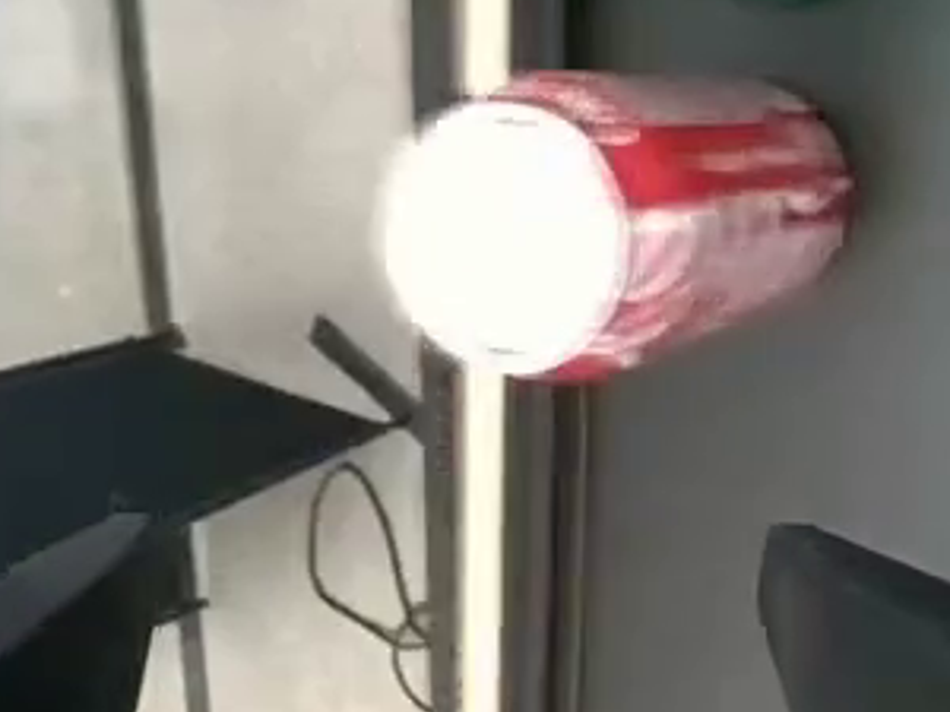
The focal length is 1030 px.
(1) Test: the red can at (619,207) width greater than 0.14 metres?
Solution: no
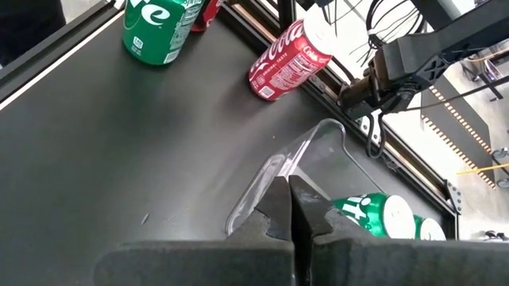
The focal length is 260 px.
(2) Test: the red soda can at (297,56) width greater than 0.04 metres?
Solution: yes
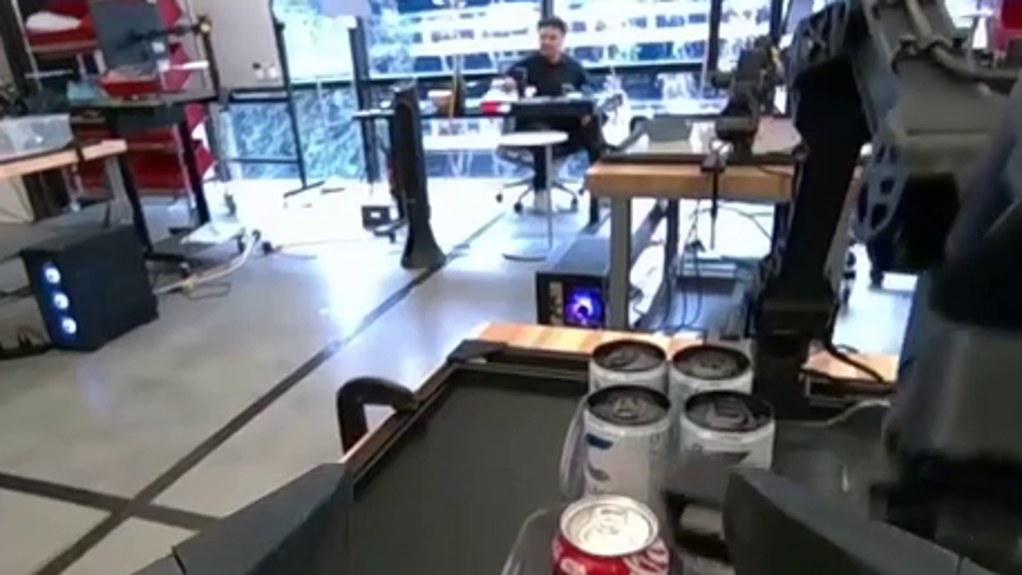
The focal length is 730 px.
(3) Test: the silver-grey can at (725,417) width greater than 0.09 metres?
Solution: no
